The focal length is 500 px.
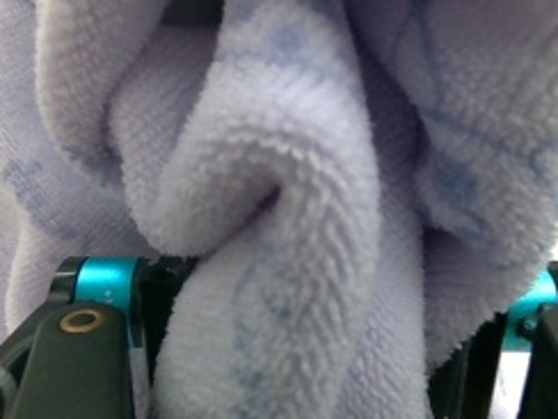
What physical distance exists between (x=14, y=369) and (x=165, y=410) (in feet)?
0.08

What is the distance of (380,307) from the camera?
0.06m

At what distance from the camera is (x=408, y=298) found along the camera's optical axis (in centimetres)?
6.7

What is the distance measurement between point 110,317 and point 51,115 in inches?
1.18

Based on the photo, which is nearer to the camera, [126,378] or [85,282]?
[126,378]

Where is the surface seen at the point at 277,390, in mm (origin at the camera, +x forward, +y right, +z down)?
(56, 0, 20)

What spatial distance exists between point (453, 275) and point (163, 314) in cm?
4.7

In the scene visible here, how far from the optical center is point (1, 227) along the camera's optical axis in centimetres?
10.2

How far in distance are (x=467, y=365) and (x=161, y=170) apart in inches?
2.35

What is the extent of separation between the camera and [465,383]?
0.278 feet

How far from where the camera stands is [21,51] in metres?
0.09

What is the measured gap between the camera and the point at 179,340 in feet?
0.21

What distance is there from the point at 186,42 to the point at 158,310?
0.04 meters

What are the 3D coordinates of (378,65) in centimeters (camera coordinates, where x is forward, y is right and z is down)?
(6.6, 1.3, -1.9)

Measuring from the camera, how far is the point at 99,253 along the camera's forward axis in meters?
0.10

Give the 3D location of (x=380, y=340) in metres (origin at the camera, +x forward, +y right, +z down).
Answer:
(0.063, 0.013, 0.016)

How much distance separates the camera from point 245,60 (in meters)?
0.06

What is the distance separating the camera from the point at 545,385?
7.0 cm

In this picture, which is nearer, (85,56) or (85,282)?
(85,56)

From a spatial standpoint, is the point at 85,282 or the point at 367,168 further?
the point at 85,282
